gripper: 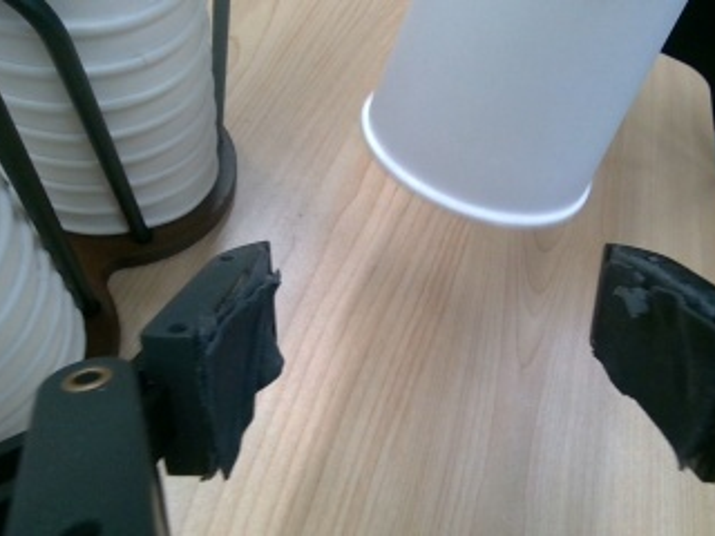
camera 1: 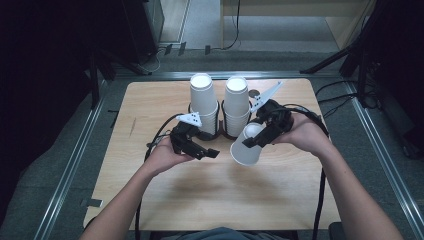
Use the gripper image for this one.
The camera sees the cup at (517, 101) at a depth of 12 centimetres.
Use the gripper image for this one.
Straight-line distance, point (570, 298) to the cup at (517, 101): 17 centimetres.
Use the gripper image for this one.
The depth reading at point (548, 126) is 13 centimetres.
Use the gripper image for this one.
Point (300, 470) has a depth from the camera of 19 centimetres.
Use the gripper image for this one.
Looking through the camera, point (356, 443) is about 20 centimetres away.
